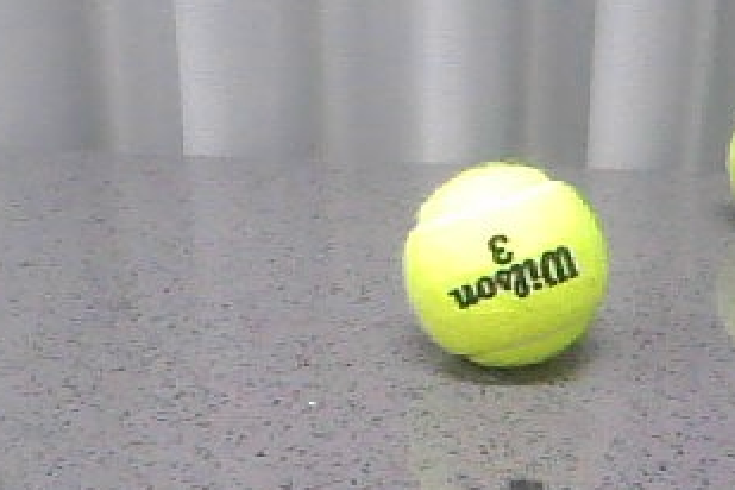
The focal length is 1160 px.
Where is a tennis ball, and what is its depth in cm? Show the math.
Pixel: (507, 262)
Opposite edges: (459, 356), (549, 177)
Apparent size = sqrt((549 - 459)**2 + (356 - 177)**2) = 200 px
Actual size ~ 6.5 cm
Distance from the camera = focal length * actual size / apparent size = 1160 * 6.5 / 200 = 37.7 cm
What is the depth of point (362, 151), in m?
0.68
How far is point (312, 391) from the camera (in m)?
0.38
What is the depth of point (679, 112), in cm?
66.8
